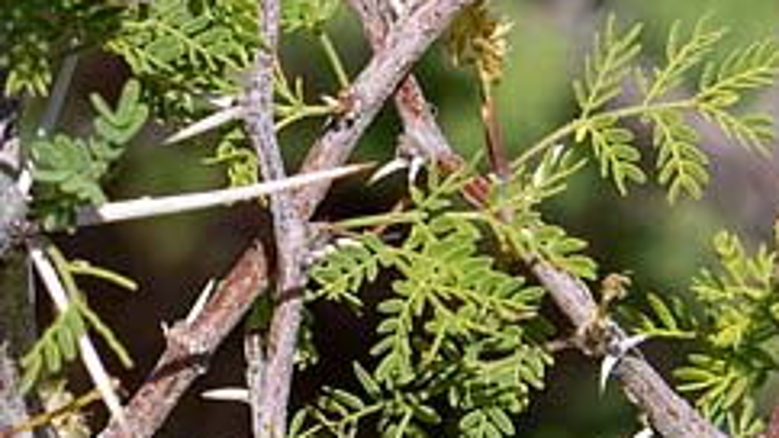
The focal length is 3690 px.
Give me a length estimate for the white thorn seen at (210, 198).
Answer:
2.2 centimetres
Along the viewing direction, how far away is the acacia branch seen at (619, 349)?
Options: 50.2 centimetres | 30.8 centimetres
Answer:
30.8 centimetres
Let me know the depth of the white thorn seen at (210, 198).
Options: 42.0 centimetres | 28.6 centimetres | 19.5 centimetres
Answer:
28.6 centimetres
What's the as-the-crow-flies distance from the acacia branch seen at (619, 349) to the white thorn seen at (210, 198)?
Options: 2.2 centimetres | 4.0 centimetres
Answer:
4.0 centimetres
